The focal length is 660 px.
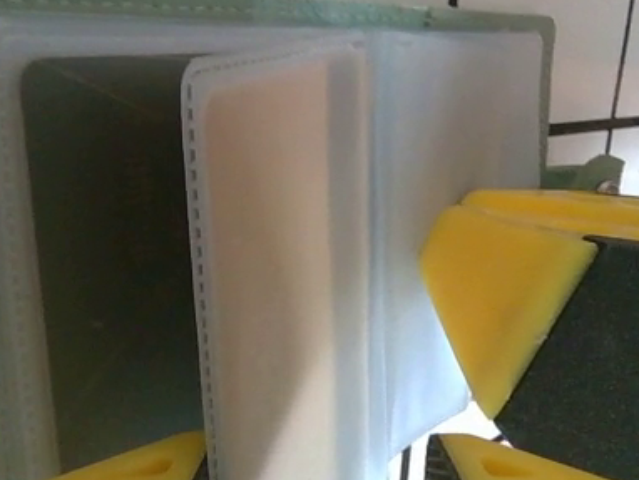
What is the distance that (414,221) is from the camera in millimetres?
132

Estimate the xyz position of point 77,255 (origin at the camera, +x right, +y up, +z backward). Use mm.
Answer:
(-31, -2, -86)

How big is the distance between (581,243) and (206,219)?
6.0 centimetres

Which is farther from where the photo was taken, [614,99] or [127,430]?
[614,99]

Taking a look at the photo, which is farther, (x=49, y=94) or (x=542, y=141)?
(x=542, y=141)

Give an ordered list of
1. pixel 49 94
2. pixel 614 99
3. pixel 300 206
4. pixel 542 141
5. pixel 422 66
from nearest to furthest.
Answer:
pixel 49 94 → pixel 300 206 → pixel 422 66 → pixel 542 141 → pixel 614 99

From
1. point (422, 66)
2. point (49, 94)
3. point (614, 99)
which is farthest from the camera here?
point (614, 99)

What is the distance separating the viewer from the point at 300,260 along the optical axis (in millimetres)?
100

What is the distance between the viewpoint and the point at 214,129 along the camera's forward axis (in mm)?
81

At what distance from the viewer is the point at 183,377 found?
0.101 meters

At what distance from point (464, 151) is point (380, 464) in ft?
0.225

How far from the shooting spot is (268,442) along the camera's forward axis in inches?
3.78

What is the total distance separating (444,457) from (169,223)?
1.92 inches

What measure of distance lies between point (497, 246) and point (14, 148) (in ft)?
0.264

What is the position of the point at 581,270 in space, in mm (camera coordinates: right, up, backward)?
(41, -5, -104)

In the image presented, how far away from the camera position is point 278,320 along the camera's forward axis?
9.6 centimetres

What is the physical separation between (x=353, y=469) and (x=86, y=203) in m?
0.074

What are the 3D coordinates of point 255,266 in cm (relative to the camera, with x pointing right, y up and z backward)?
(-0.9, -0.4, -9.0)

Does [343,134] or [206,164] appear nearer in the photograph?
[206,164]

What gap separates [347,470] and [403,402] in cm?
2.4

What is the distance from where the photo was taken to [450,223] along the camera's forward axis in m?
0.131

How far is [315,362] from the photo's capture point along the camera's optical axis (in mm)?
108

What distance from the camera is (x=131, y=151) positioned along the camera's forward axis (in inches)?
3.45
